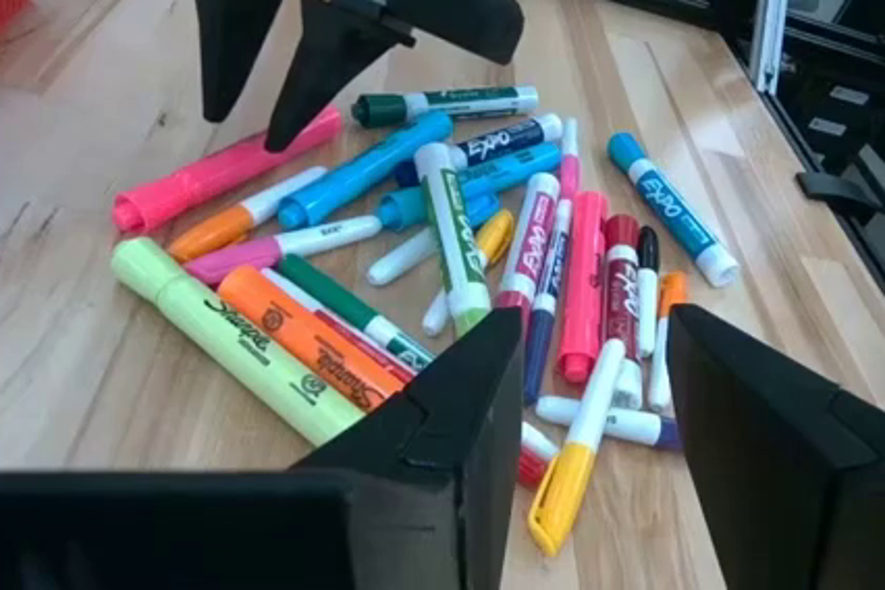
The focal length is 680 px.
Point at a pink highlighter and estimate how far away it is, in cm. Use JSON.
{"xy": [212, 181], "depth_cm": 28.9}
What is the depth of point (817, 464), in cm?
6.2
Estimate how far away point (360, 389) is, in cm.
23.6
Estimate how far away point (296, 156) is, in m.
0.332
